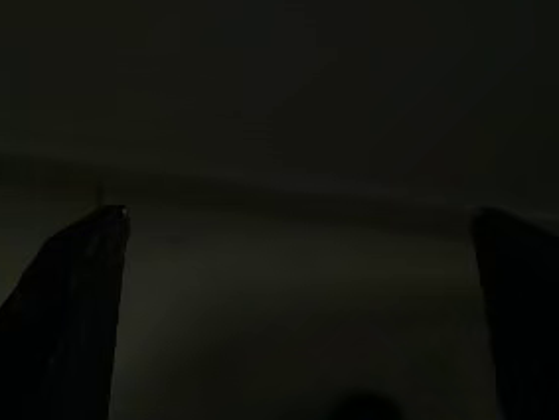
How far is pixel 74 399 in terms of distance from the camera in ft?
0.27

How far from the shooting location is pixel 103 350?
0.10 m

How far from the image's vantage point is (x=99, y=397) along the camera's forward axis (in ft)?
0.32

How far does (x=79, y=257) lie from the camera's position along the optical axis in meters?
0.09
